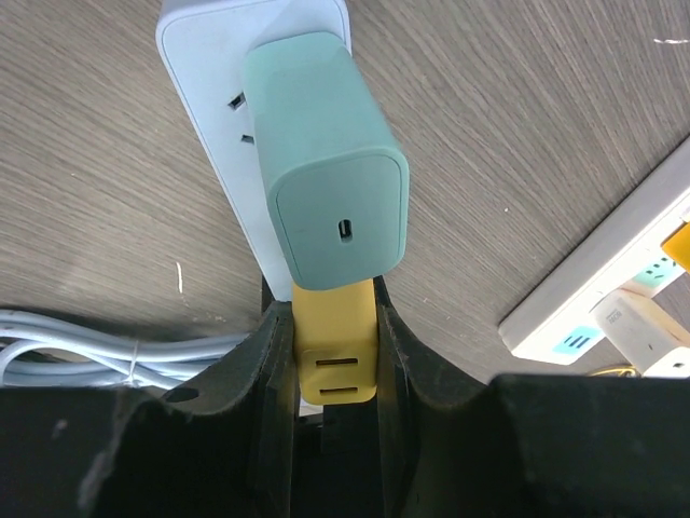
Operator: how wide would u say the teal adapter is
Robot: 2.7 cm
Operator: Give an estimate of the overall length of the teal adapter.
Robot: 6.2 cm
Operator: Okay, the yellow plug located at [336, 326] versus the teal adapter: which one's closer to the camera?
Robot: The teal adapter
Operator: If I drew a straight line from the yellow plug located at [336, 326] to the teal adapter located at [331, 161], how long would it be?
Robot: 5.7 cm
